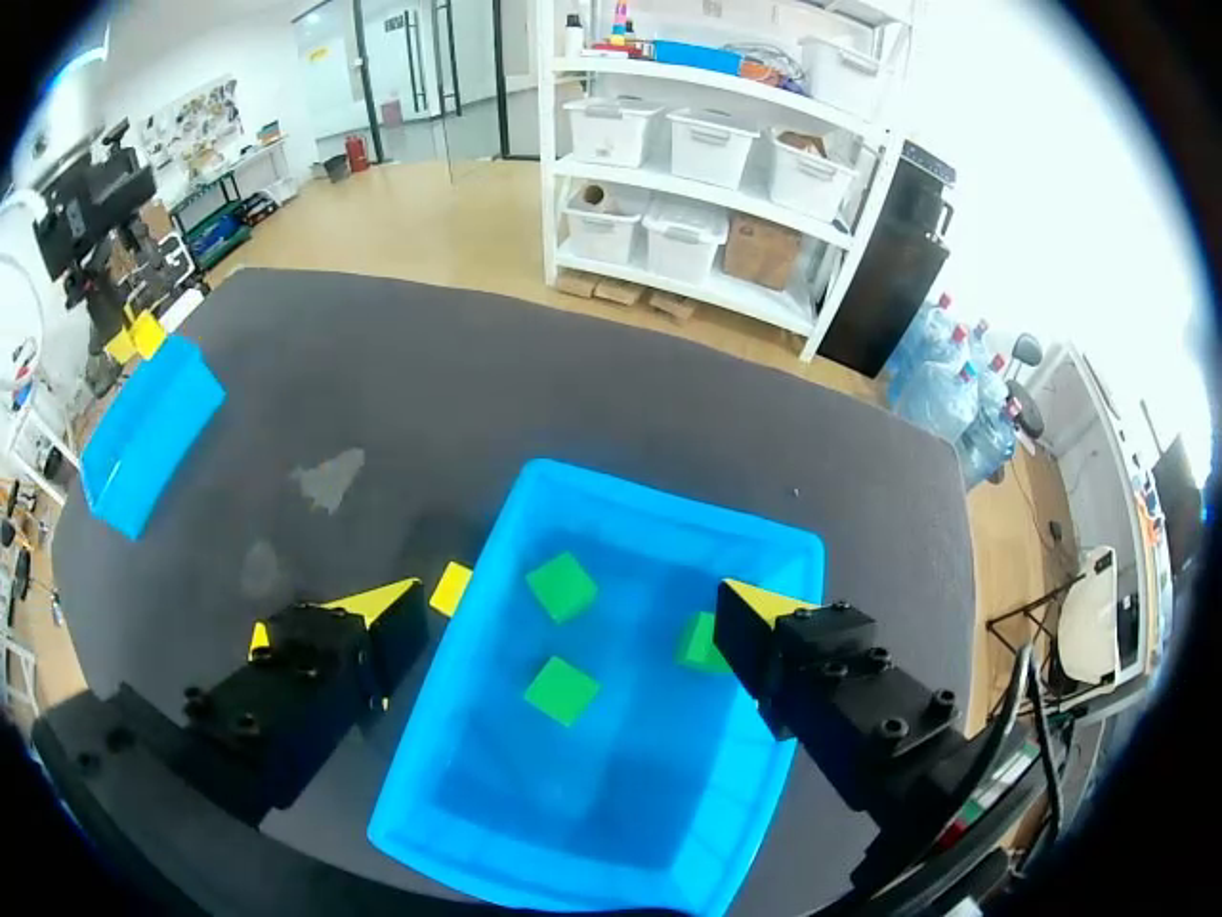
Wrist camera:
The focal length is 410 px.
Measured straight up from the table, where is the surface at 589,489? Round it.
Relative to the table, the height of the surface at 589,489 is 7 centimetres.
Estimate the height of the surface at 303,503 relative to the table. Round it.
Relative to the table, the height of the surface at 303,503 is 0 centimetres.
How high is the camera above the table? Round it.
The lens's height over the table is 25 centimetres.
